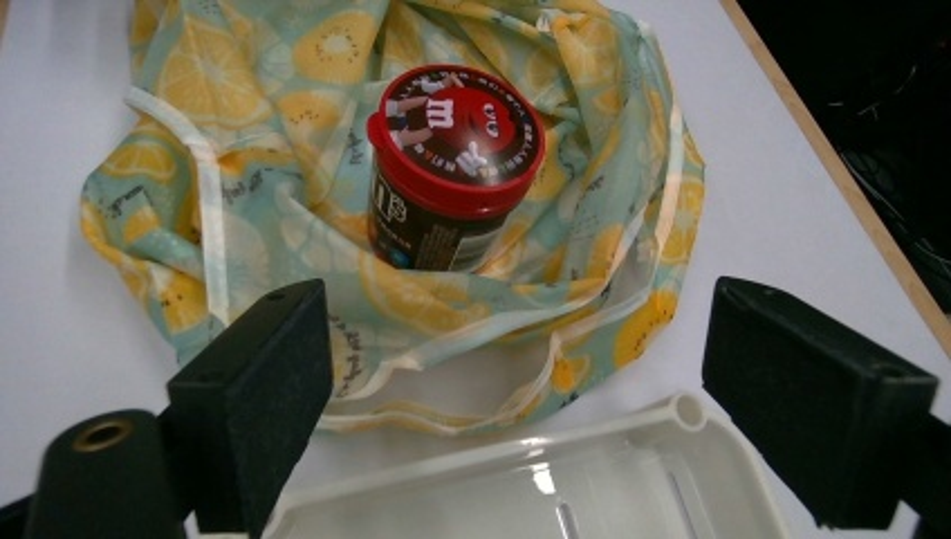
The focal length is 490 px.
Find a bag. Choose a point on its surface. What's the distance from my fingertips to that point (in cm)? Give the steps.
Where the fingertips would meet: pixel (513, 297), depth ≈ 11.2 cm
Bag: pixel (225, 196), depth ≈ 17.3 cm
Forward = object depth − fingertip depth = 17.3 − 11.2 = 6.1 cm
Right of the fingertips ≈ -9.8 cm
Down from the fingertips ≈ -3.2 cm
Total distance = √(forward² + right² + down²) = √(6.1² + (-9.8)² + (-3.2)²) = 12.0 cm
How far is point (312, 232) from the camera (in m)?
0.162
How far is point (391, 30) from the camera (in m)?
0.282
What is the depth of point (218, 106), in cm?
18.8
